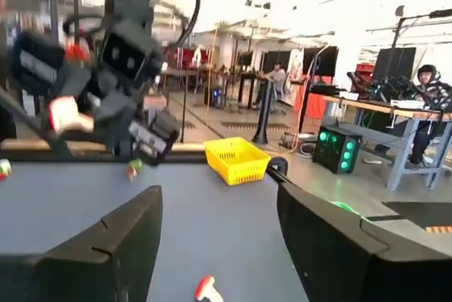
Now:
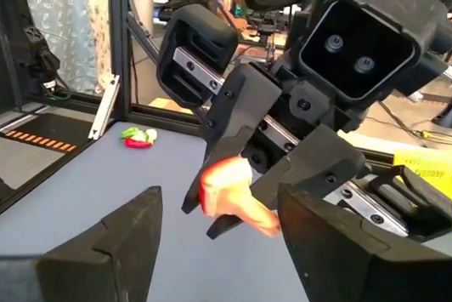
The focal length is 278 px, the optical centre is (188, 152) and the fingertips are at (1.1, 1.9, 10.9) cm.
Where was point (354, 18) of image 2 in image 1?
[119, 40]
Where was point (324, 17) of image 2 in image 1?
[107, 39]
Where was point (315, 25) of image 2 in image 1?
[105, 43]
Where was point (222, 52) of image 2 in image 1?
[55, 54]
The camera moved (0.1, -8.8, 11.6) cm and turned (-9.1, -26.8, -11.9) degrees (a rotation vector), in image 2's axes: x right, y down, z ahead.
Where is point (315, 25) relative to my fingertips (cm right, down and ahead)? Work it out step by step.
Same point in image 1: (105, 43)
Lens distortion: too large to triangulate
Depth by eye ≈ 14.0 cm
Right of the camera = (x − centre x) × depth ÷ focal length = (315 − 188) × 14.0 ÷ 278 = 6.4 cm
Down from the camera = (y − centre y) × depth ÷ focal length = (25 − 152) × 14.0 ÷ 278 = -6.4 cm
Offset = (right, down, depth) − fingertips = (6.4, -6.4, 14.0) − (1.1, 1.9, 10.9) = (5.3, -8.3, 3.1) cm
Is that point where the fingertips would close? no
